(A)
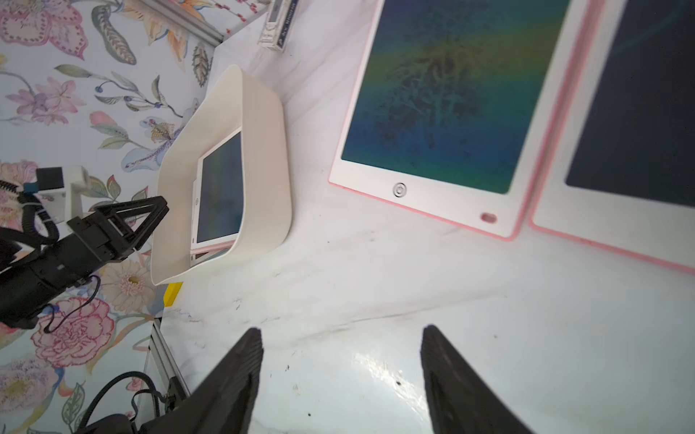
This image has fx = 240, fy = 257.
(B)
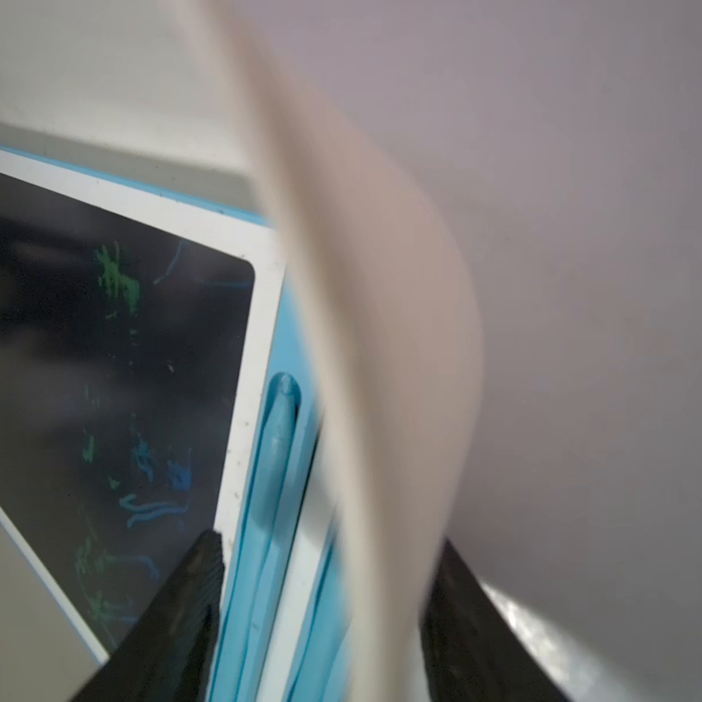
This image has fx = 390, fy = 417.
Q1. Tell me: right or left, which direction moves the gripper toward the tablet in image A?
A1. right

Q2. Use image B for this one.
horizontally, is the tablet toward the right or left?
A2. left

